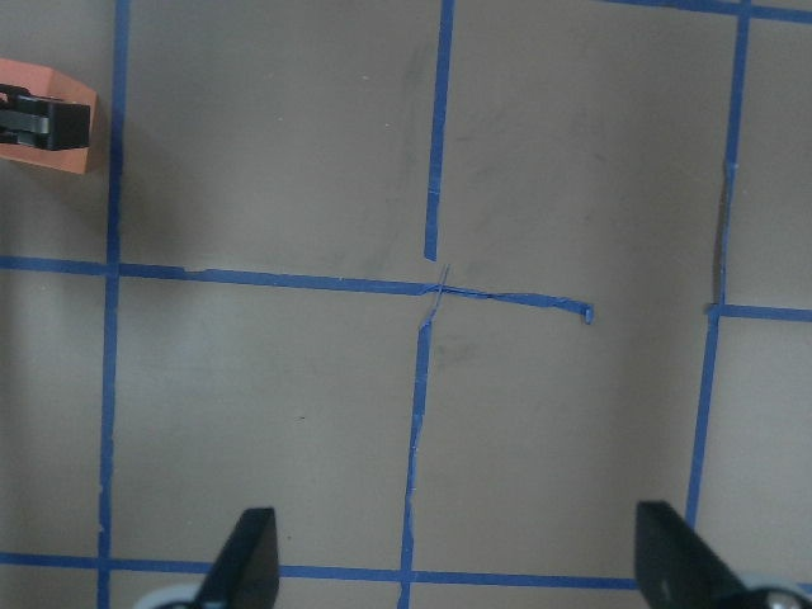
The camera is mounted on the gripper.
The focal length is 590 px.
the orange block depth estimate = 379 millimeters
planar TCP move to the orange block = 250 millimeters left / 179 millimeters up
